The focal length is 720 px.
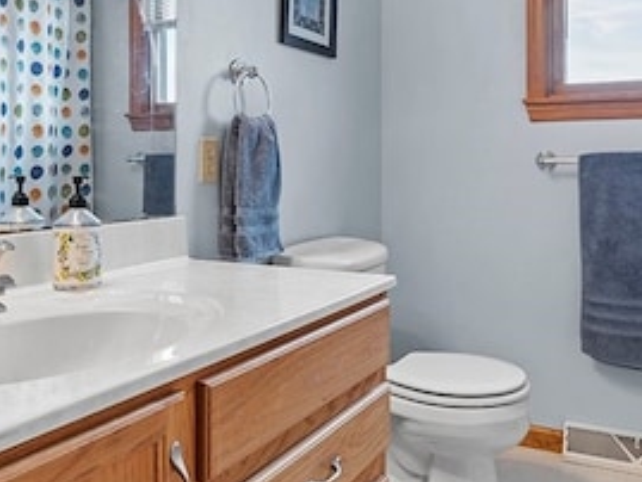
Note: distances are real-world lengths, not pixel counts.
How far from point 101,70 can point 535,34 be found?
5.08ft

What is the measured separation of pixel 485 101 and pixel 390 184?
19.1 inches

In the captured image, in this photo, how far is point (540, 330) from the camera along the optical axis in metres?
2.55

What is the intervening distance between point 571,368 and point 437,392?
795 millimetres

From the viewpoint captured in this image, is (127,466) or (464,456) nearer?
(127,466)

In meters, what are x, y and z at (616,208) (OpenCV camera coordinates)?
(0.96, -0.11, 2.30)

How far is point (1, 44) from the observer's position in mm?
1307

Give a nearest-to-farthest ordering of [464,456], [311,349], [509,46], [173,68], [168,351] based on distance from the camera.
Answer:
[168,351] < [311,349] < [173,68] < [464,456] < [509,46]

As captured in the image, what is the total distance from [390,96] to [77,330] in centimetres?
180

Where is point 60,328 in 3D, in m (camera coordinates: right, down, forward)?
(-0.41, 0.13, 1.17)

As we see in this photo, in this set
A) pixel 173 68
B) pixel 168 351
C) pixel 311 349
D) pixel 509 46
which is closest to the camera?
pixel 168 351

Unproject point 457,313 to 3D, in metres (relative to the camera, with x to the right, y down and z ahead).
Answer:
(0.51, 0.26, 2.68)

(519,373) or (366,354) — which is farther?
(519,373)

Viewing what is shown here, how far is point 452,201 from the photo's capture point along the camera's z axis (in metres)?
2.65

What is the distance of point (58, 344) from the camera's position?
1174mm

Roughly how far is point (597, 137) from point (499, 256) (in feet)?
1.77

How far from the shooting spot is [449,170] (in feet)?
8.65

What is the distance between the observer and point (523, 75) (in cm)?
246

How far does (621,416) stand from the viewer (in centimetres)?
244

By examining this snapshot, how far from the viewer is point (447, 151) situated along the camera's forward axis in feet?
8.64

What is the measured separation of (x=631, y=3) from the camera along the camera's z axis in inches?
90.5

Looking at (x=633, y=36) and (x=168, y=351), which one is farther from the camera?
(x=633, y=36)

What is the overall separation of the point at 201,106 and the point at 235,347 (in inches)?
37.3
